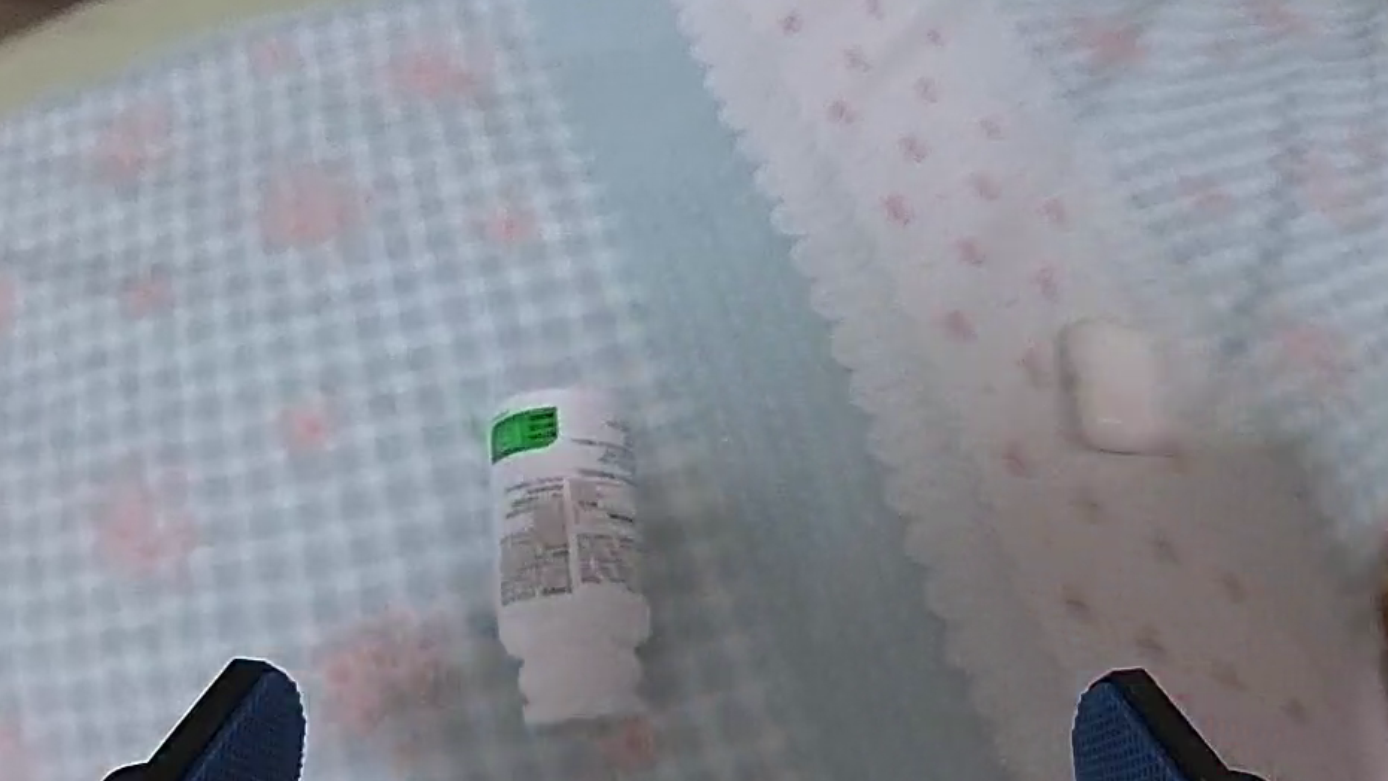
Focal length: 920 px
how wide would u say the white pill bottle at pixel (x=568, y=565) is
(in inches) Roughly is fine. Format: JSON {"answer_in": 2}
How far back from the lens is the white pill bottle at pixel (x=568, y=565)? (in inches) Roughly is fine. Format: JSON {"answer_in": 11}
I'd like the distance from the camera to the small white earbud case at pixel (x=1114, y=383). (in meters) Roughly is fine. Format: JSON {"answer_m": 0.34}
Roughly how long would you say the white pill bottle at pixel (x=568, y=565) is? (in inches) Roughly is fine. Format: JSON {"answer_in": 4}
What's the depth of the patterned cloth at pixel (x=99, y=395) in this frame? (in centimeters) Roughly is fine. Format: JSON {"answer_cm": 31}
